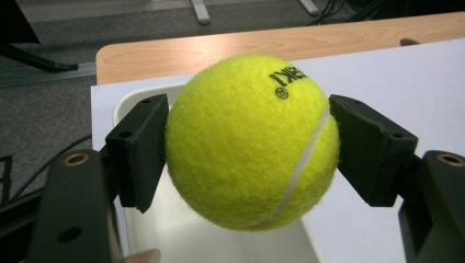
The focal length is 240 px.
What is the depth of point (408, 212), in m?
0.072
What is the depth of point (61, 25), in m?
1.286
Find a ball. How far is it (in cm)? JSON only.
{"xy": [249, 140], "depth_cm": 7.6}
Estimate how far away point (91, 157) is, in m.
0.072
